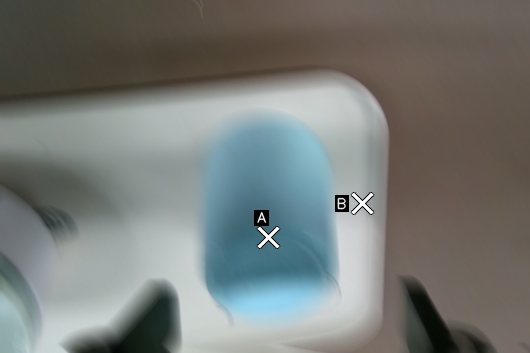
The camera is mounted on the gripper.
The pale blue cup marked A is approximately 2.3 inches in width.
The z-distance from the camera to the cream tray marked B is 10.0 inches.
